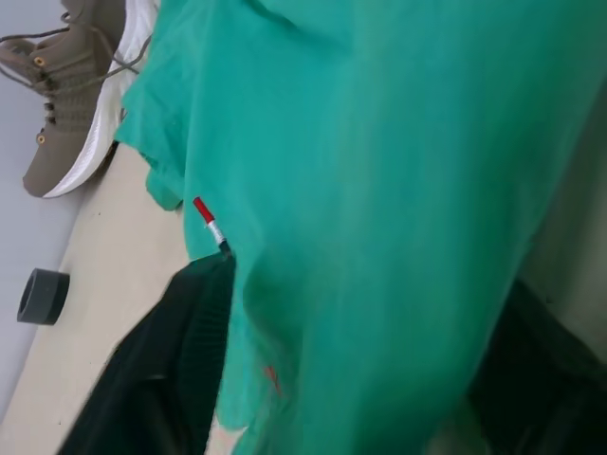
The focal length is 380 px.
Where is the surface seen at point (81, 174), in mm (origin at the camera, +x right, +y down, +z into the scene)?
(-265, -64, 446)

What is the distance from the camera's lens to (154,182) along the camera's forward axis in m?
0.25

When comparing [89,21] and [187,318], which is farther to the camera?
[89,21]

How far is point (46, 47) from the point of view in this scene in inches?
15.78

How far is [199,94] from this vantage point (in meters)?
0.18

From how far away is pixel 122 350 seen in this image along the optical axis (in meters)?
0.07

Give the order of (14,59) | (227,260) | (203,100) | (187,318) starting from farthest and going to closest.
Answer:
(14,59), (203,100), (227,260), (187,318)

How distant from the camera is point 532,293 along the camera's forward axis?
0.07 meters

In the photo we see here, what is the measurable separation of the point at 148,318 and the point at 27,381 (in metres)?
0.55

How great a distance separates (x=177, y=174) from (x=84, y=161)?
0.997 ft

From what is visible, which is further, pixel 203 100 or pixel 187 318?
pixel 203 100

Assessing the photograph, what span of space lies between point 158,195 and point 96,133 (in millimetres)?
249

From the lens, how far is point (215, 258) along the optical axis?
9.2 centimetres

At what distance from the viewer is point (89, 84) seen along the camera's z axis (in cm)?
41.3

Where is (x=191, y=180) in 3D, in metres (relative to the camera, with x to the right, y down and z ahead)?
(-0.052, -0.022, 0.174)

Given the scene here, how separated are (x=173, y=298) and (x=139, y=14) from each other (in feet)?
1.46

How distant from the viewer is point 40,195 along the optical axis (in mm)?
458

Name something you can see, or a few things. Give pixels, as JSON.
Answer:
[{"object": "small red-and-white label", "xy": [207, 219]}]
